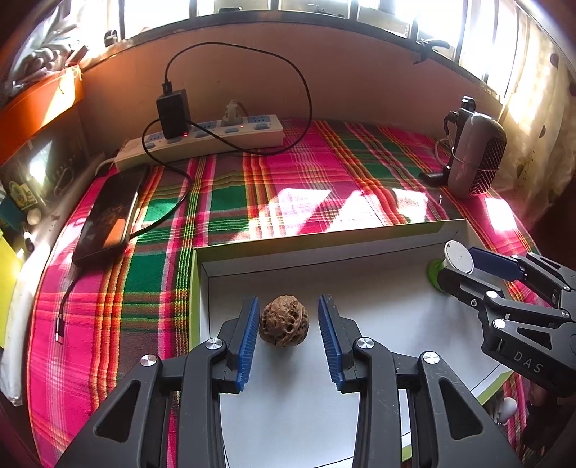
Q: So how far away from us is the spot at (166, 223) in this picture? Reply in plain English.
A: In this image, the depth of the spot at (166, 223) is roughly 192 millimeters.
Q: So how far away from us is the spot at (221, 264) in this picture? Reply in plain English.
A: In this image, the depth of the spot at (221, 264) is roughly 146 millimeters.
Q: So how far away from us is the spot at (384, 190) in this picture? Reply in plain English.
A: In this image, the depth of the spot at (384, 190) is roughly 235 millimeters.
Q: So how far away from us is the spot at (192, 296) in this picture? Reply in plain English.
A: In this image, the depth of the spot at (192, 296) is roughly 113 millimeters.
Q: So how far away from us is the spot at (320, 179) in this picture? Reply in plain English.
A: In this image, the depth of the spot at (320, 179) is roughly 245 millimeters.
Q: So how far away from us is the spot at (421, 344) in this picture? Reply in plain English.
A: In this image, the depth of the spot at (421, 344) is roughly 130 millimeters.
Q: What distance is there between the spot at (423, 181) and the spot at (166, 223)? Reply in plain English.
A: The spot at (423, 181) and the spot at (166, 223) sit about 331 millimeters from each other.
